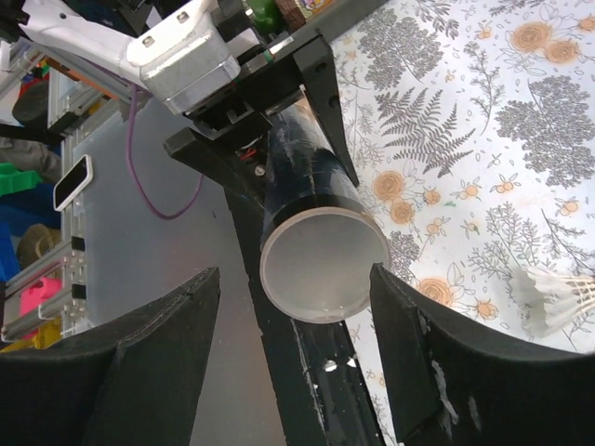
closer: the surface at [442, 291] or the surface at [226, 94] = surface at [226, 94]
camera-to-surface at [481, 240] distance (centimeters) = 39.7
distance from camera to the surface at [495, 112] (centimeters) = 42.3
depth of the surface at [266, 427] (centimeters) = 46.4
distance from camera to the surface at [432, 218] (centimeters) = 42.9
the surface at [338, 305] z distance from camera (centimeters) = 19.2
